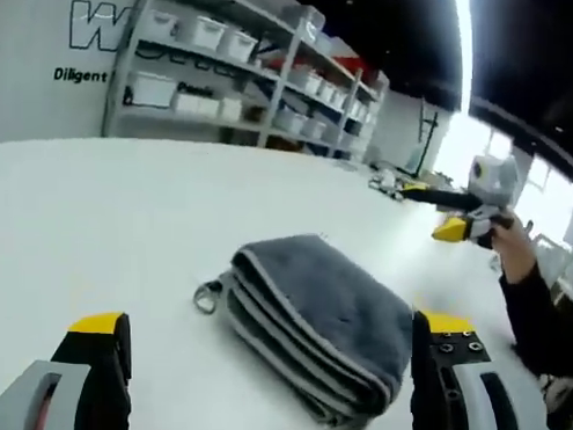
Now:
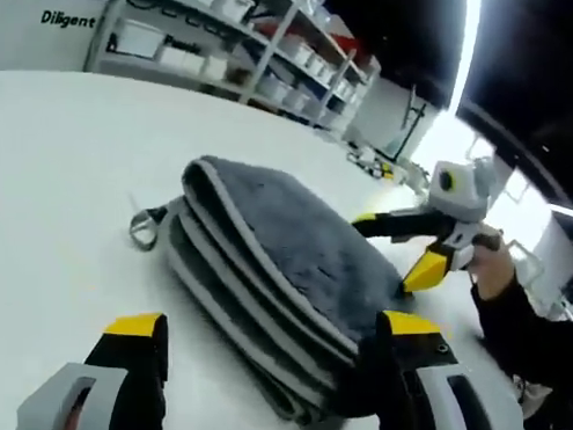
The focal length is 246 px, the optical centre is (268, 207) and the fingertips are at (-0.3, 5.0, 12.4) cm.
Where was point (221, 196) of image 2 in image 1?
[263, 276]
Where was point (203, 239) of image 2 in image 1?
[253, 306]
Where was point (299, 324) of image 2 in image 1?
[326, 360]
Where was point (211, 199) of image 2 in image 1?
[255, 278]
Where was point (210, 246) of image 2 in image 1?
[258, 311]
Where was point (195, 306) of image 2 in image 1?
[249, 350]
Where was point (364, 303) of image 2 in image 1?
[376, 337]
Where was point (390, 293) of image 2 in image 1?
[401, 325]
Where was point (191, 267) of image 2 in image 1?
[245, 325]
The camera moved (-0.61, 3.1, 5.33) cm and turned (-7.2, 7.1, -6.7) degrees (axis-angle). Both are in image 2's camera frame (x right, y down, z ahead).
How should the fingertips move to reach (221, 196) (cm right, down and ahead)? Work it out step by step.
Match in image 1: (263, 276)
Lens distortion: small
Corrected for the turn = (263, 276) rotated by (7.2, -7.1, 6.7) degrees = (227, 241)
Parallax in y = 241 - 196 = 45 px
Pixels from centre = 241 - 207 = 34 px
Depth = (focal length · move down - pixels from centre · move ahead) / parallax = (246 · 3.1 - 34 · 5.33) / 45 = (762.6 - 181.22) / 45 = 581.38 / 45 = 12.9 cm
Right of the camera = (x - centre x) · depth / focal length = (221 - 268) · 12.9 / 246 = -2.5 cm
Down from the camera = (y - centre y) · depth / focal length = (196 - 207) · 12.9 / 246 = -0.6 cm
From the fingertips = (right, down, depth) - fingertips = (-2.5, -0.6, 12.9) - (-0.3, 5.0, 12.4) = (-2.2, -5.6, 0.5) cm
Between the fingers? no
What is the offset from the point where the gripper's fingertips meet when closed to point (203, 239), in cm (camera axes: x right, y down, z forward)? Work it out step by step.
Match in image 1: (253, 306)
Lens distortion: too large to triangulate
Estimated depth ≈ 13.5 cm
Right of the camera = (x - centre x) · depth / focal length = (203 - 268) · 13.5 / 246 = -3.6 cm
Down from the camera = (y - centre y) · depth / focal length = (239 - 207) · 13.5 / 246 = 1.8 cm
From the fingertips = (right, down, depth) - fingertips = (-3.6, 1.8, 13.5) - (-0.3, 5.0, 12.4) = (-3.3, -3.2, 1.1) cm
Between the fingers? no
